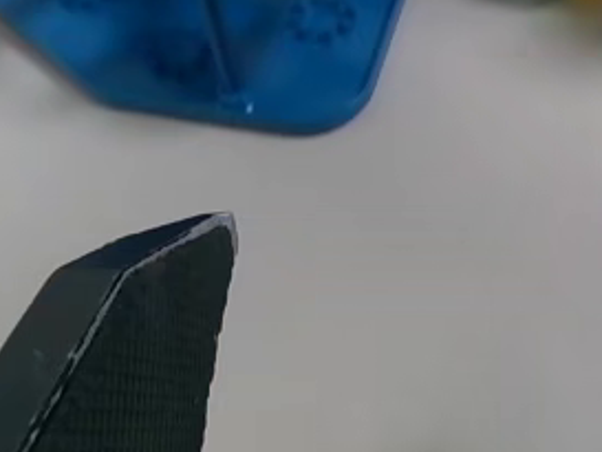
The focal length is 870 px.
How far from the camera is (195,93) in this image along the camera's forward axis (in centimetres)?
21.6

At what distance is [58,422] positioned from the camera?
0.222 ft

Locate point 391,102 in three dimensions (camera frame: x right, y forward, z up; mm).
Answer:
(22, 211, 30)

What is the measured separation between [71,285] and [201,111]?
0.14 meters

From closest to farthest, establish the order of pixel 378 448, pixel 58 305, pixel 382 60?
pixel 58 305 < pixel 378 448 < pixel 382 60

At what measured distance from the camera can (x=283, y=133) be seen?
21.0 centimetres

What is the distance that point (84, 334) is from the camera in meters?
0.07

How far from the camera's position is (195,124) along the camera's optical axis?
216 millimetres

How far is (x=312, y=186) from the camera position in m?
0.20

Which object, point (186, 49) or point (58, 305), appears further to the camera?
point (186, 49)

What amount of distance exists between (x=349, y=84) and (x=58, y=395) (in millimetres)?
153

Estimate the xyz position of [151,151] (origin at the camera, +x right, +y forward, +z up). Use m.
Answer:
(-0.034, 0.213, 0.018)

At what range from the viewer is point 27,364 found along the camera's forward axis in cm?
7.2

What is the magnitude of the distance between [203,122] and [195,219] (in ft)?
0.39

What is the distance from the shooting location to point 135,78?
222 millimetres

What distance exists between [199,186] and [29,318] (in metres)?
0.13

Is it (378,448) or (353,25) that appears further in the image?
(353,25)

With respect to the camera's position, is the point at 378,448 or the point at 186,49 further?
the point at 186,49

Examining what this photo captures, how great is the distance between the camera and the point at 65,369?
0.07 m

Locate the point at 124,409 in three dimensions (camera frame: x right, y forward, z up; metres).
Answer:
(-0.014, 0.077, -0.015)

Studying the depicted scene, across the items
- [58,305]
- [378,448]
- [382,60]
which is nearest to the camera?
[58,305]

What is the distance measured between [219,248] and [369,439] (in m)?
0.07
